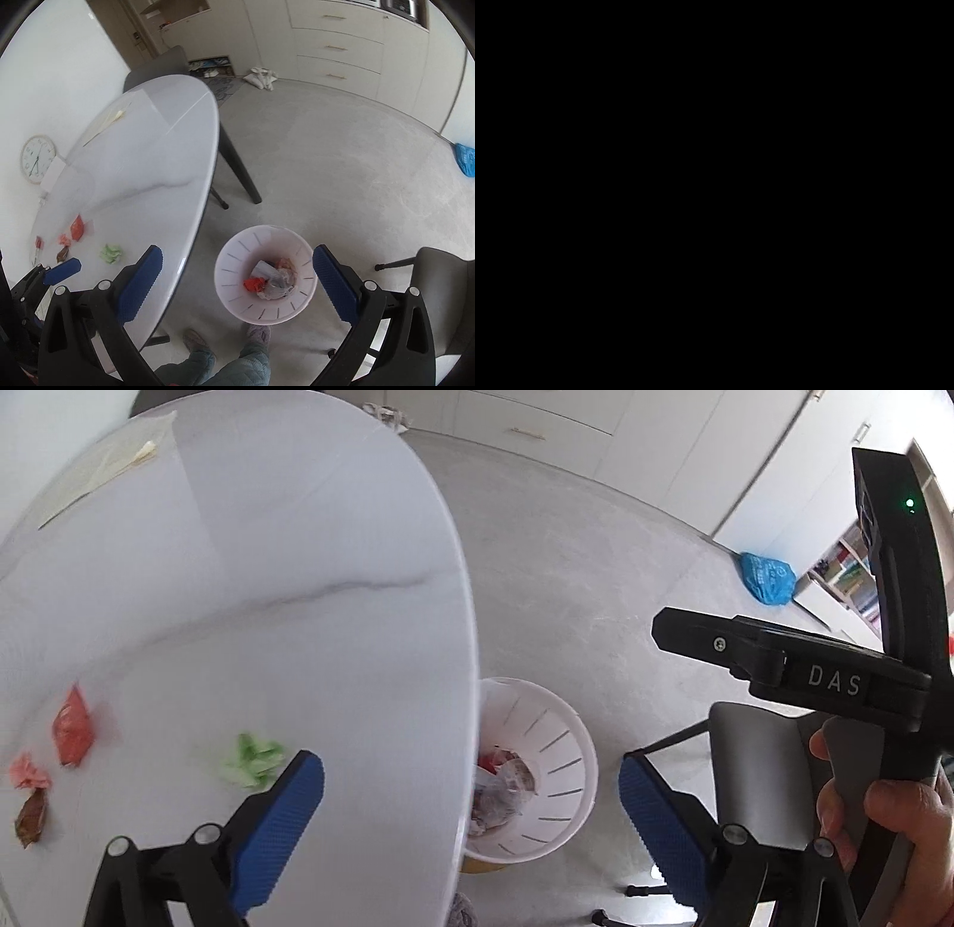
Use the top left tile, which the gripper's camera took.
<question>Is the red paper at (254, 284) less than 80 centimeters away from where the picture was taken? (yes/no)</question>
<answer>Yes.</answer>
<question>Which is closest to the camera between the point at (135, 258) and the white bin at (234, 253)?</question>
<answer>The point at (135, 258).</answer>
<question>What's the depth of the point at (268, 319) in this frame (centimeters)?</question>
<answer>Roughly 36 centimeters.</answer>
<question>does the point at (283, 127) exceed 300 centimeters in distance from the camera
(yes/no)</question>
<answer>No.</answer>
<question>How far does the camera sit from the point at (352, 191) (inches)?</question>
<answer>Roughly 37 inches.</answer>
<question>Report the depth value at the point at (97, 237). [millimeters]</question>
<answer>Roughly 306 millimeters.</answer>
